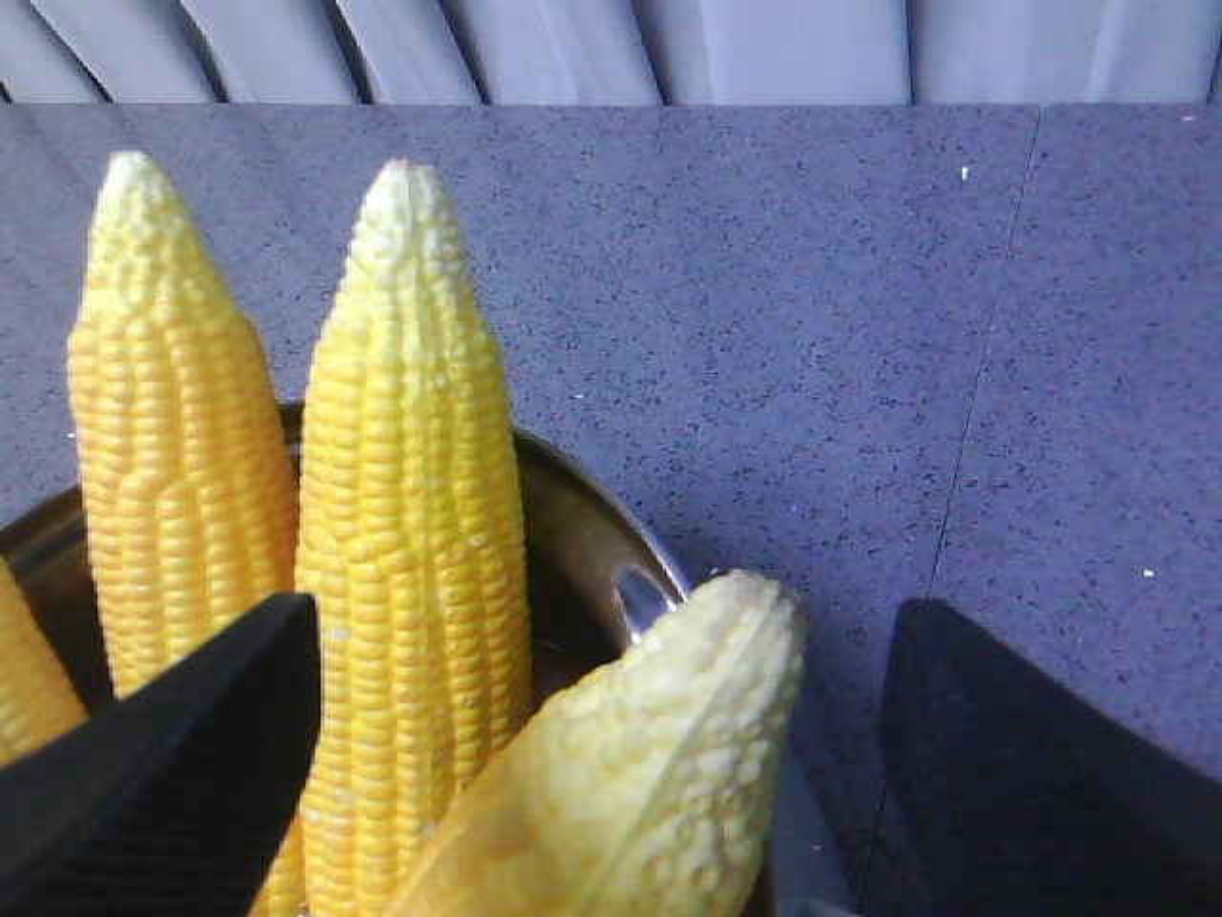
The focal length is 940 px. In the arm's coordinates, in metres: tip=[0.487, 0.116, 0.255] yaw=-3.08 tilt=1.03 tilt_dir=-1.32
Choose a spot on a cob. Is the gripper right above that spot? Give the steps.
Cob: at (625, 807)
Where the gripper would land: (616, 694)
Offset right in the picture ≈ 0.000 m
Offset up in the picture ≈ -0.013 m
Picture right, in the arm's axes = (cos(yaw), sin(yaw)) = (cos(-3.08), sin(-3.08)) = (-0.998, -0.062)
Picture up, in the arm's axes = (-sin(yaw), cos(yaw)) = (0.062, -0.998)
Move = offset right × picture right + offset up × picture up = 0.000 × (-0.998, -0.062) + (-0.013) × (0.062, -0.998) = (-0.001, 0.013) m
Goal = tip + move = (0.487, 0.116) + (-0.001, 0.013) = (0.486, 0.129) m
Distance to move = √((-0.001)² + 0.013²) = 0.013 m
Lined up (within 0.02 m)? 0.013 < 0.02, so yes
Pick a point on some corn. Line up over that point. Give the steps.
Corn: at (409, 549)
Where the gripper would land: (616, 694)
Offset right in the picture ≈ -0.047 m
Offset up in the picture ≈ 0.043 m
Picture right, in the arm's axes = (cos(yaw), sin(yaw)) = (cos(-3.08), sin(-3.08)) = (-0.998, -0.062)
Picture up, in the arm's axes = (-sin(yaw), cos(yaw)) = (0.062, -0.998)
Move = offset right × picture right + offset up × picture up = -0.047 × (-0.998, -0.062) + 0.043 × (0.062, -0.998) = (0.050, -0.040) m
Goal = tip + move = (0.487, 0.116) + (0.050, -0.040) = (0.537, 0.076) m
Distance to move = √(0.050² + (-0.040)²) = 0.064 m
Lined up already (within 0.02 m)? 0.064 ≥ 0.02, so no
